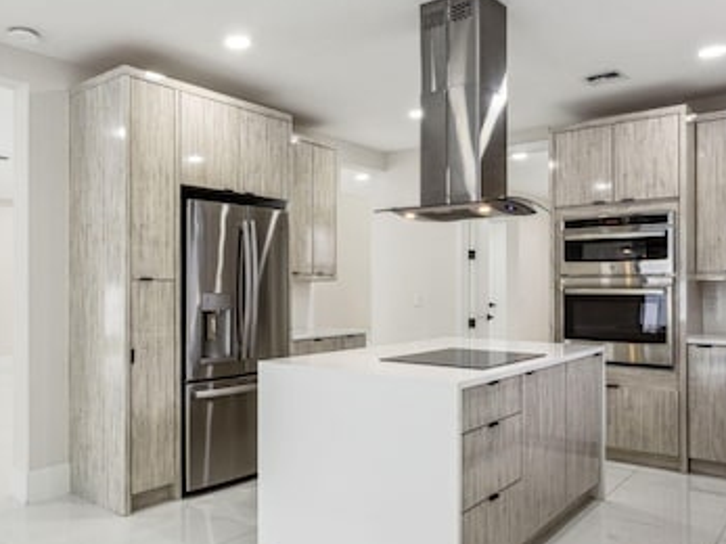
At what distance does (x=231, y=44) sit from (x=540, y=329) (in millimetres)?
5512

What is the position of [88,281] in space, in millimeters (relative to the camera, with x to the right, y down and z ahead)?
(-1623, 56, 3463)

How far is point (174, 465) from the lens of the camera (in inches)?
139

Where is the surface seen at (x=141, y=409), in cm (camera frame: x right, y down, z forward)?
(-126, 77, 333)

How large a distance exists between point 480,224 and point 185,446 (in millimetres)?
4533

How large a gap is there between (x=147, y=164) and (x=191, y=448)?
170 centimetres

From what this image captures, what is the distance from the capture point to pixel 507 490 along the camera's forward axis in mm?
2686

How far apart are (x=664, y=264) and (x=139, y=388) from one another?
349 cm

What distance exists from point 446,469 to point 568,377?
1301mm

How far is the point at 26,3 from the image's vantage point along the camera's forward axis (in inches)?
112

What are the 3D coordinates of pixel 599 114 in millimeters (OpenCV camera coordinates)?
(1820, -1240, 5208)

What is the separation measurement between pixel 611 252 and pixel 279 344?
241 cm

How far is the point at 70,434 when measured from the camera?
11.7 feet

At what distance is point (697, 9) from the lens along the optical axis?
11.0 ft

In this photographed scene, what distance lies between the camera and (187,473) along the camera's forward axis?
3567mm

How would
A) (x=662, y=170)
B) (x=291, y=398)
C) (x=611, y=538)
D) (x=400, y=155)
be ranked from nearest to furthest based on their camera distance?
(x=291, y=398), (x=611, y=538), (x=662, y=170), (x=400, y=155)

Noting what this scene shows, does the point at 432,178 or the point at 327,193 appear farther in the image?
the point at 327,193

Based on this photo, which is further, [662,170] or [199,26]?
[662,170]

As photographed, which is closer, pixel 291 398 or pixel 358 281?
pixel 291 398

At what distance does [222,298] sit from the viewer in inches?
148

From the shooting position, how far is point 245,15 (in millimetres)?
3175

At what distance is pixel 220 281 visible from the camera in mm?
3762

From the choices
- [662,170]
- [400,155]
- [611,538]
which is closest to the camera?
[611,538]
